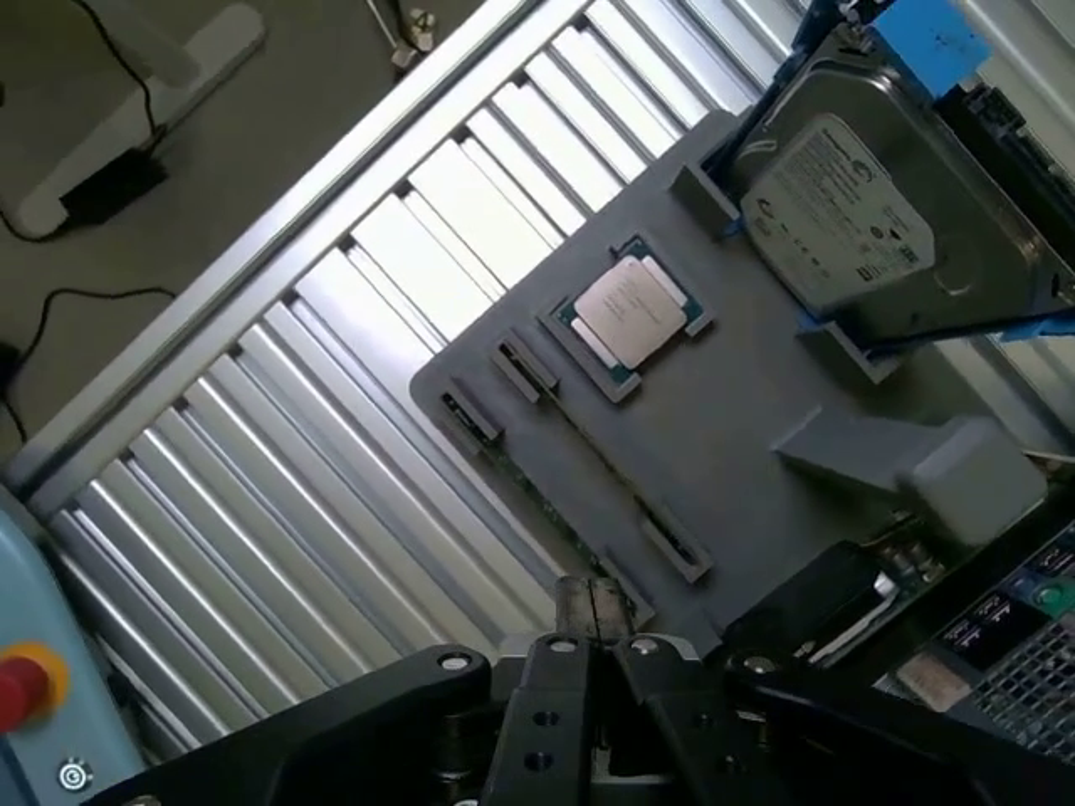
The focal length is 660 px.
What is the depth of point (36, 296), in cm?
130.7
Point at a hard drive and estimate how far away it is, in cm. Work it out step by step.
Pixel: (894, 235)
Opposite edges: (780, 98), (971, 328)
Apparent size = √((971 - 780)² + (328 - 98)²) = 299 px
Physical size ≈ 9.9 cm
Depth = focal length · physical size / apparent size = 660 · 9.9 / 299 = 21.9 cm
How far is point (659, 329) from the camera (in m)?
0.31
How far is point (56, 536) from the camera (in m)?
0.35
